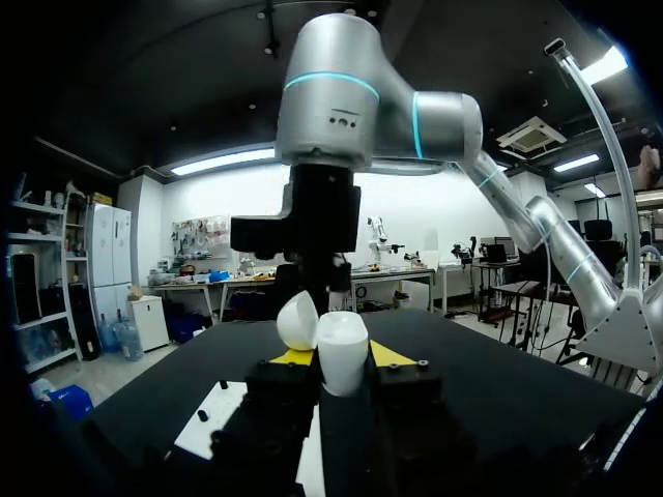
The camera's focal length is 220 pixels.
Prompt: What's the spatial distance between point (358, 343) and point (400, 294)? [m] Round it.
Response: About 3.0m

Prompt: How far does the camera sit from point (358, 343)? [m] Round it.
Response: About 0.1m

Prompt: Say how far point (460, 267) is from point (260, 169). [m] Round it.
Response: About 3.3m

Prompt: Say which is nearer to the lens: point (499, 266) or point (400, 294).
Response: Point (499, 266)

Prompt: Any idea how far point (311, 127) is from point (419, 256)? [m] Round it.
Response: About 2.6m

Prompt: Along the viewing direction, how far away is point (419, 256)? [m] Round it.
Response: About 2.6m

